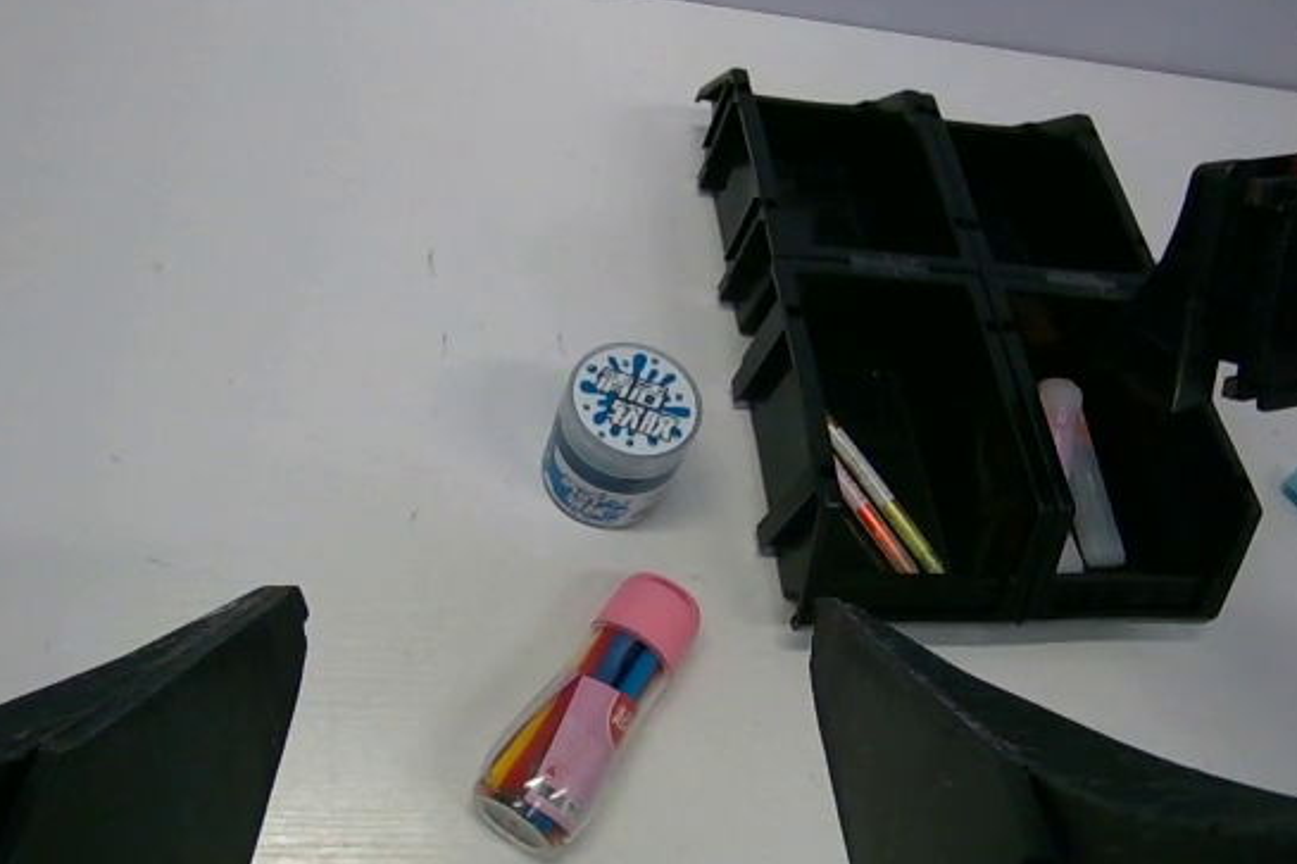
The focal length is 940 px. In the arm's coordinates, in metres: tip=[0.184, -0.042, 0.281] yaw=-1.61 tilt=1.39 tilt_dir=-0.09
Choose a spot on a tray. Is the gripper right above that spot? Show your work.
Tray: at (972, 265)
Spot straight below the gripper: (430, 859)
Gap right in the picture ≈ 0.255 m
Gap up in the picture ≈ 0.295 m
Picture right, in the arm's axes = (cos(yaw), sin(yaw)) = (cos(-1.61), sin(-1.61)) = (-0.039, -0.999)
Picture up, in the arm's axes = (-sin(yaw), cos(yaw)) = (0.999, -0.039)
Move = gap right × picture right + gap up × picture up = 0.255 × (-0.039, -0.999) + 0.295 × (0.999, -0.039) = (0.285, -0.266) m
Target = tip + move = (0.184, -0.042) + (0.285, -0.266) = (0.469, -0.308) m
Length of the move = √(0.285² + (-0.266)²) = 0.390 m
Lined up (within 0.02 m)? 0.390 ≥ 0.02, so no
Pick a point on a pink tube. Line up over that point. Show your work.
Pink tube: at (591, 708)
Spot straight below the gripper: (430, 859)
Gap right in the picture ≈ 0.058 m
Gap up in the picture ≈ 0.055 m
Picture right, in the arm's axes = (cos(yaw), sin(yaw)) = (cos(-1.61), sin(-1.61)) = (-0.039, -0.999)
Picture up, in the arm's axes = (-sin(yaw), cos(yaw)) = (0.999, -0.039)
Move = gap right × picture right + gap up × picture up = 0.058 × (-0.039, -0.999) + 0.055 × (0.999, -0.039) = (0.053, -0.060) m
Target = tip + move = (0.184, -0.042) + (0.053, -0.060) = (0.237, -0.102) m
Length of the move = √(0.053² + (-0.060)²) = 0.080 m
Already lined up (within 0.02 m)? 0.080 ≥ 0.02, so no
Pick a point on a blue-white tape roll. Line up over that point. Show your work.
Blue-white tape roll: at (627, 432)
Spot straight below the gripper: (430, 859)
Gap right in the picture ≈ 0.067 m
Gap up in the picture ≈ 0.172 m
Picture right, in the arm's axes = (cos(yaw), sin(yaw)) = (cos(-1.61), sin(-1.61)) = (-0.039, -0.999)
Picture up, in the arm's axes = (-sin(yaw), cos(yaw)) = (0.999, -0.039)
Move = gap right × picture right + gap up × picture up = 0.067 × (-0.039, -0.999) + 0.172 × (0.999, -0.039) = (0.169, -0.074) m
Target = tip + move = (0.184, -0.042) + (0.169, -0.074) = (0.353, -0.116) m
Length of the move = √(0.169² + (-0.074)²) = 0.184 m
Already lined up (within 0.02 m)? 0.184 ≥ 0.02, so no
